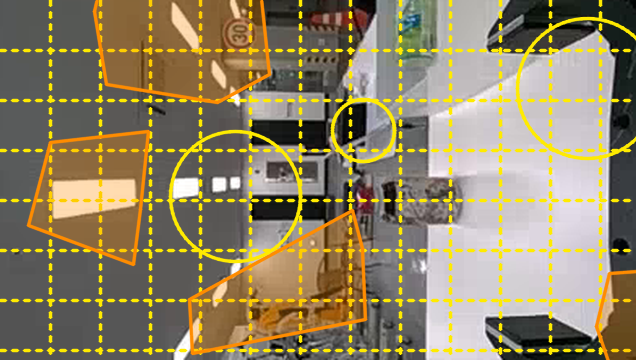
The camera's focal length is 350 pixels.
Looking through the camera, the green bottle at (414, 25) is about 53 cm away.
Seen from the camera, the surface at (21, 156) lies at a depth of 216 cm.
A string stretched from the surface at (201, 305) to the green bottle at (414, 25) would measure 659 cm.
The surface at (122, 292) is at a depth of 342 cm.
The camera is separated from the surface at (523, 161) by 34 cm.
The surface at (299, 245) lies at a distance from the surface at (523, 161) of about 964 cm.
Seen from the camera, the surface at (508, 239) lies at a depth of 37 cm.
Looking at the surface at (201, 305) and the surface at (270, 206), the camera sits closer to the surface at (201, 305).
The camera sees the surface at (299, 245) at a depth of 977 cm.
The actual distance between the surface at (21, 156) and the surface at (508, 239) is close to 273 cm.
